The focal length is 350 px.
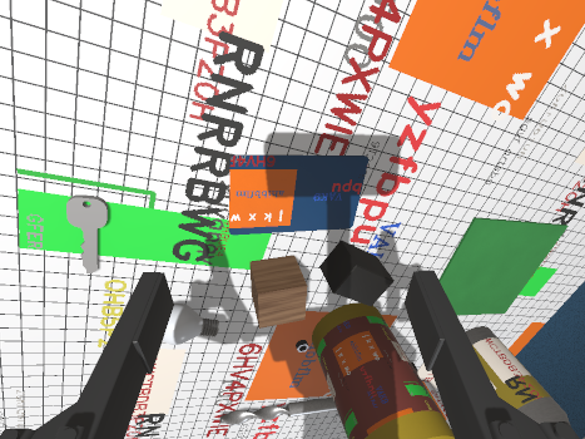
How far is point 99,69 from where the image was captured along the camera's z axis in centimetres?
15.8

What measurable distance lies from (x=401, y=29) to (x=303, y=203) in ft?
0.362

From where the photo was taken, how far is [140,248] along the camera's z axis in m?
0.213

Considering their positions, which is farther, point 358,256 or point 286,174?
point 358,256

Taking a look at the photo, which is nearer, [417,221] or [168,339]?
[168,339]

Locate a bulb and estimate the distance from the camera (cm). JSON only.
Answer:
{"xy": [188, 325], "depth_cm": 22.6}

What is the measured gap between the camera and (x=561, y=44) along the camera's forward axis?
0.212 meters

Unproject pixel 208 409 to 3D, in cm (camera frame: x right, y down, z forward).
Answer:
(-7.6, 17.3, 31.9)

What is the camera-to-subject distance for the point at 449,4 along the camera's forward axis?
7.17 inches

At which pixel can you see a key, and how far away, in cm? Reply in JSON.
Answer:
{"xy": [88, 225], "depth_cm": 19.3}

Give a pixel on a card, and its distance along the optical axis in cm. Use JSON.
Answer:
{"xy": [293, 192], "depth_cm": 21.8}

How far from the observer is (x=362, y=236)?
0.254 m

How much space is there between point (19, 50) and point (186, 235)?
116 mm

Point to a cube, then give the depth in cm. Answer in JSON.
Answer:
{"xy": [278, 291], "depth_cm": 21.7}

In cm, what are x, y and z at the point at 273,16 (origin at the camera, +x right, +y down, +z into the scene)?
(-0.9, -9.5, 16.5)

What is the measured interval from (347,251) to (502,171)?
13.1 centimetres

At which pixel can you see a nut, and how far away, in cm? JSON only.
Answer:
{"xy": [302, 345], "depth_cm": 29.6}

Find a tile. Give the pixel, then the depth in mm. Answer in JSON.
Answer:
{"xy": [496, 264], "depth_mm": 310}

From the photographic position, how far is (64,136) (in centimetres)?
16.9

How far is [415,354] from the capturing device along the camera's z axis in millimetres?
361

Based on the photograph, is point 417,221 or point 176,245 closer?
point 176,245

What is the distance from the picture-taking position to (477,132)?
23.1 cm

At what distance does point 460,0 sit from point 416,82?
4.3cm
